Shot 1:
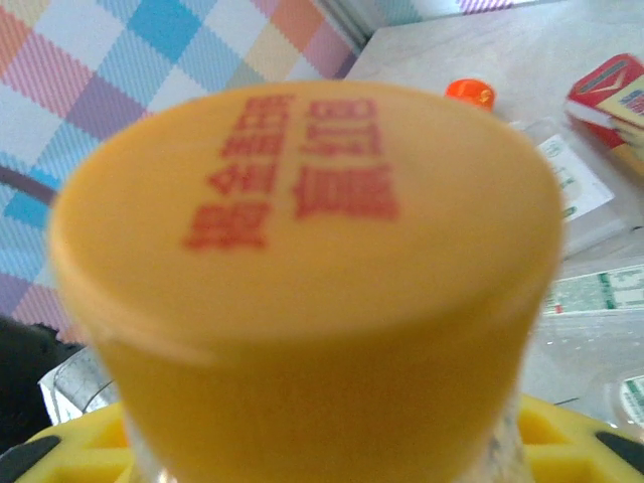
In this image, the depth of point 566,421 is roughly 0.065 m.
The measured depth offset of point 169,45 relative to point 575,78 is 0.222 m.
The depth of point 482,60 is 0.530 m.
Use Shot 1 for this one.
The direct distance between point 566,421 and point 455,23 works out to 0.677 m.
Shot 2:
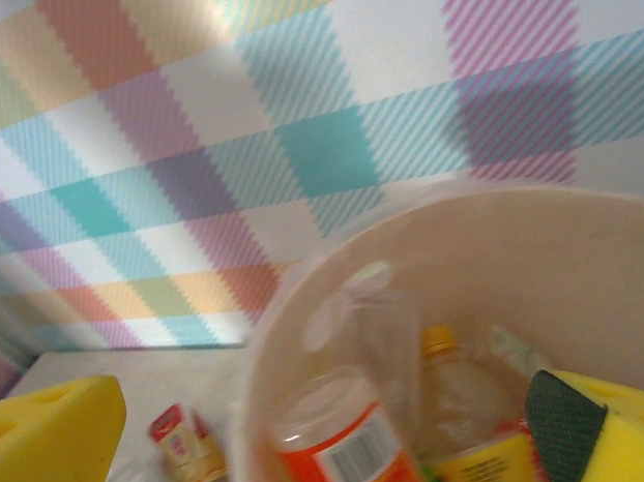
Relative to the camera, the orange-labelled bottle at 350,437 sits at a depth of 0.185 m.
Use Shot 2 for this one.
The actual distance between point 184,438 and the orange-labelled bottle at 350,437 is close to 0.387 m.
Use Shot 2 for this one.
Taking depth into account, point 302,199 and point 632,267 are 0.304 m apart.
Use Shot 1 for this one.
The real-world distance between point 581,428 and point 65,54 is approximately 0.726 m.
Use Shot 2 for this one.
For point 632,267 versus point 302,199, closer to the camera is point 632,267.
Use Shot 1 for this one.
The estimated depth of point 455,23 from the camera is 0.606 m.
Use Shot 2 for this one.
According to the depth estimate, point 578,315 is 0.285 m from the camera.
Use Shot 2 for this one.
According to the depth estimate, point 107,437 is 0.086 m from the camera.
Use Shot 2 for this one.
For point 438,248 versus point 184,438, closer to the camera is point 438,248.
